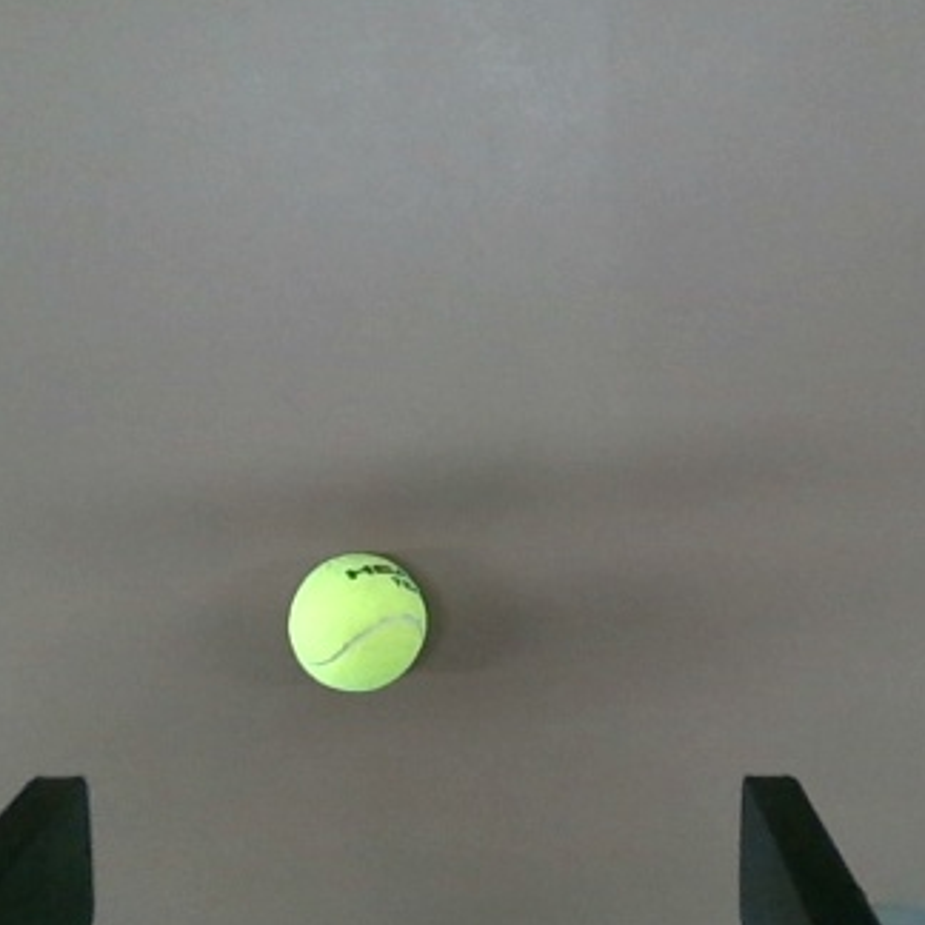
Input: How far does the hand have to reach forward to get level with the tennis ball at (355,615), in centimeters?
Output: The tennis ball at (355,615) is 36.6cm ahead.
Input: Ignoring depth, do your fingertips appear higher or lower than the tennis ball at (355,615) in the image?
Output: In the image, the fingertips appear lower than the tennis ball at (355,615).
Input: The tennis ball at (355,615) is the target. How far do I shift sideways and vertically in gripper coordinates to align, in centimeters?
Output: In gripper coordinates, pointing the fingers straight at the tennis ball at (355,615) calls for a shift of 5.5cm left and 8.5cm down.
